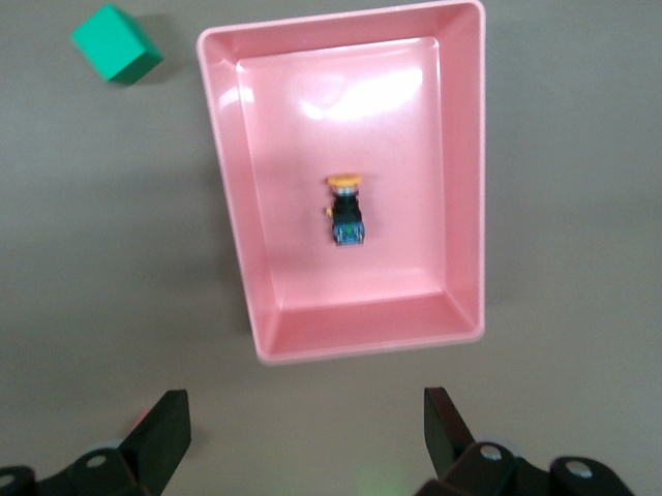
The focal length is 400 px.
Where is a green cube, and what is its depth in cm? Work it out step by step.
Location: (111, 38)
Opposite edges: (93, 65), (140, 27)
Apparent span = sqrt((140 - 93)^2 + (65 - 27)^2) = 60 px
True span ≈ 6.0 cm
Depth = focal length * true span / apparent span = 400 * 6.0 / 60 = 40.0 cm
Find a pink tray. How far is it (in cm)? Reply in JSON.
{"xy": [373, 93], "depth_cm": 43.4}
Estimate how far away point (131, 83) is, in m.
0.42
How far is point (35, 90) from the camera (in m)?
0.43
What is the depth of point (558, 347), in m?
0.54
